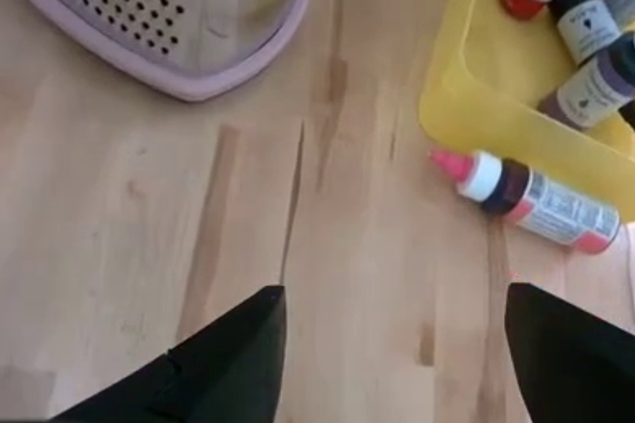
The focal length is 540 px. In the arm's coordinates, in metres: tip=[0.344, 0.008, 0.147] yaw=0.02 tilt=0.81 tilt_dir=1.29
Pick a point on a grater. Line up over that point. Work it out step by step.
Grater: at (182, 4)
Going straight down, the gripper lands at: (278, 390)
Offset right in the picture ≈ -0.063 m
Offset up in the picture ≈ 0.146 m
Picture right, in the arm's axes = (cos(yaw), sin(yaw)) = (cos(0.02), sin(0.02)) = (1.000, 0.020)
Picture up, in the arm's axes = (-sin(yaw), cos(yaw)) = (-0.020, 1.000)
Move = offset right × picture right + offset up × picture up = -0.063 × (1.000, 0.020) + 0.146 × (-0.020, 1.000) = (-0.066, 0.145) m
Target = tip + move = (0.344, 0.008) + (-0.066, 0.145) = (0.278, 0.153) m
Length of the move = √((-0.066)² + 0.145²) = 0.159 m
Lined up before the move (within 0.02 m)? 0.159 ≥ 0.02, so no
